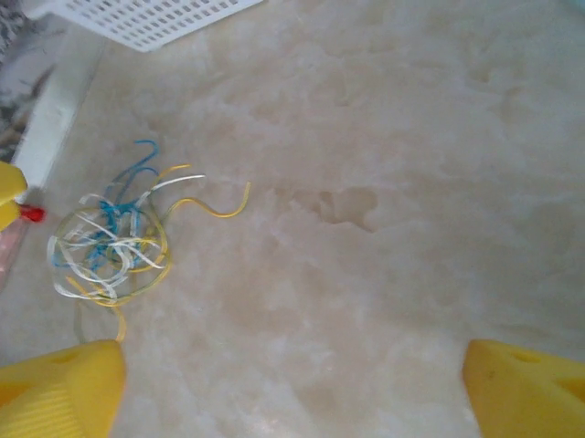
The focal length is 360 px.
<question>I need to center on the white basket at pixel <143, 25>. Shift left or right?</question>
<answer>left</answer>
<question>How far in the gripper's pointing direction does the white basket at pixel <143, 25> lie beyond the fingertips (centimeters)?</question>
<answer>around 31.9 cm</answer>
